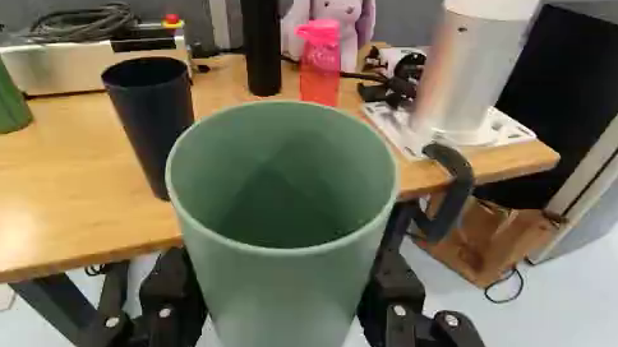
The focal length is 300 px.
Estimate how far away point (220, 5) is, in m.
0.775
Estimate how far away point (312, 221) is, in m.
0.154
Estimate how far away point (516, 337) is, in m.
0.951
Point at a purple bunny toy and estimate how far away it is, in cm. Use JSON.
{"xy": [340, 4], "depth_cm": 62.9}
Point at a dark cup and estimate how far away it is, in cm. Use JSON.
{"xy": [148, 116], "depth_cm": 32.0}
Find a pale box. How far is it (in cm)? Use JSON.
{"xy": [63, 69], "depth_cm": 59.7}
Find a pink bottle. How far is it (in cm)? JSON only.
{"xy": [321, 72], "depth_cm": 49.8}
